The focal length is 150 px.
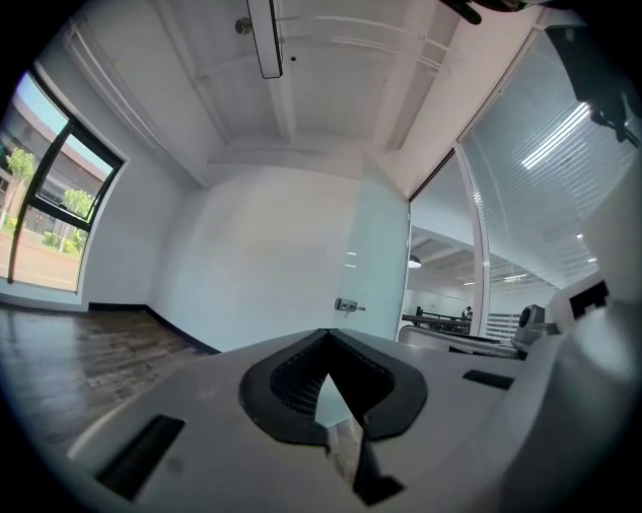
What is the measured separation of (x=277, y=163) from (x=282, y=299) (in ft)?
6.14

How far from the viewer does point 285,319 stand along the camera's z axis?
4.825 ft

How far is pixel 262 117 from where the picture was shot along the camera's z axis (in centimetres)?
181.3

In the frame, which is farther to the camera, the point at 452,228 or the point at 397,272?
the point at 452,228

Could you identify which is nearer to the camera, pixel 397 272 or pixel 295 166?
pixel 397 272

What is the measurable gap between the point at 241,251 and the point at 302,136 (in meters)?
2.08

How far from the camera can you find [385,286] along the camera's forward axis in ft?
4.06

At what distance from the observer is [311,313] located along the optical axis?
4.870ft

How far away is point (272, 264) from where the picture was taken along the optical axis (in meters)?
1.59

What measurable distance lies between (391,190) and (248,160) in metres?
2.14

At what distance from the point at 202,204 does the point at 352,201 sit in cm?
203.3

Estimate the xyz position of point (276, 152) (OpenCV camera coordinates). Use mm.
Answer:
(-714, -1647, 2101)

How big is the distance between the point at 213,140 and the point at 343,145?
7.111ft

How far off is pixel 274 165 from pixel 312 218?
100.5 cm

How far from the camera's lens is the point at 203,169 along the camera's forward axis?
6.268 ft

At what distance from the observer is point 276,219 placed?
66.77 inches

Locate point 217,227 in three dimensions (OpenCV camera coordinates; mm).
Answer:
(-1289, -357, 1689)

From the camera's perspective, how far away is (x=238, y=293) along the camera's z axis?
1.52m

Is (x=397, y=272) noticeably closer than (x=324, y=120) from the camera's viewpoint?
Yes

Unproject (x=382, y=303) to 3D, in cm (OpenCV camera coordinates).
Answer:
(51.5, 39.7, 119.7)

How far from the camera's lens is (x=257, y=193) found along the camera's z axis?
177.9 cm
